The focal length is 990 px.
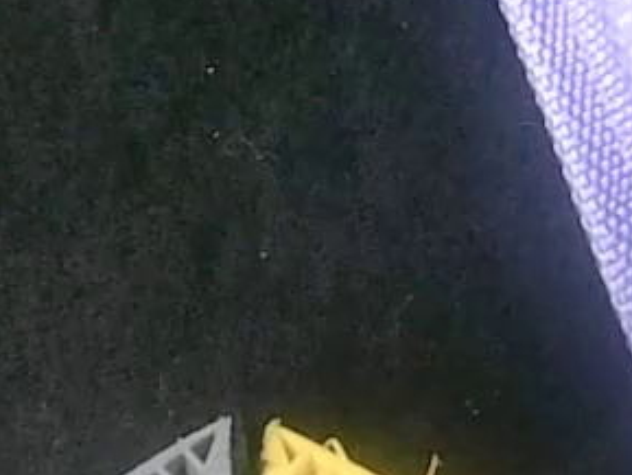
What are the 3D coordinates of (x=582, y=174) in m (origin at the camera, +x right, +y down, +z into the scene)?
(0.032, -0.008, 0.120)

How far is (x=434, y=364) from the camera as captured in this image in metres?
0.133

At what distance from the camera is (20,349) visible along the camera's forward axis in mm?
140

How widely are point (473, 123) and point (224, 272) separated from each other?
0.131 feet

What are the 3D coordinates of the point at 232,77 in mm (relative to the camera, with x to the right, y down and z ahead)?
(-12, -22, 142)

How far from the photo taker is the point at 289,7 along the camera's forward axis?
0.466 feet

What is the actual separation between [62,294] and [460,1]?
69 mm

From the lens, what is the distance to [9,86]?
14.5 centimetres

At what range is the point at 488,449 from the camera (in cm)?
13.1

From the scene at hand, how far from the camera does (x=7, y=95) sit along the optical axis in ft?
0.476

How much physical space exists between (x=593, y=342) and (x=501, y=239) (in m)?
0.018

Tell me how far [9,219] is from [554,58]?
3.06 inches

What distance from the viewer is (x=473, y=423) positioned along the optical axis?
132mm

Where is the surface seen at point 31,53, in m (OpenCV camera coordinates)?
(-0.040, -0.026, 0.145)

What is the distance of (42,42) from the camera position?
14.5 centimetres

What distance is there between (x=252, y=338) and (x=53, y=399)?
2.9 centimetres

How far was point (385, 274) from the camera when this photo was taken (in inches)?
5.34
